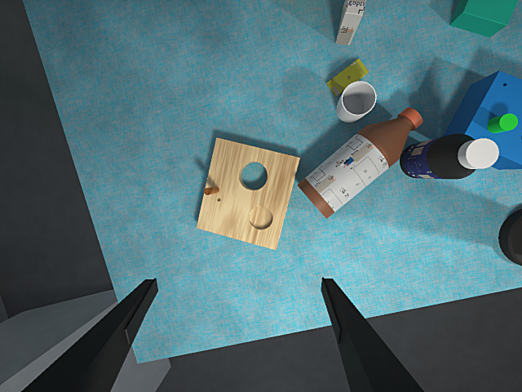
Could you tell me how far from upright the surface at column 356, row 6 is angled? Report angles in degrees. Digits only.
90
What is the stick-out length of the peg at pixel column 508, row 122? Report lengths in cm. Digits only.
2
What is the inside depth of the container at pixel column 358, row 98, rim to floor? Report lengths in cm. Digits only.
5
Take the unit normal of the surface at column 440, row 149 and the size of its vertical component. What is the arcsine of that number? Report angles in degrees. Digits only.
26
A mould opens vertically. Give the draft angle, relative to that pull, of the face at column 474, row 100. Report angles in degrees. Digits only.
0
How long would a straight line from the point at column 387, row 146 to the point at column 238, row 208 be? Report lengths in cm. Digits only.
23
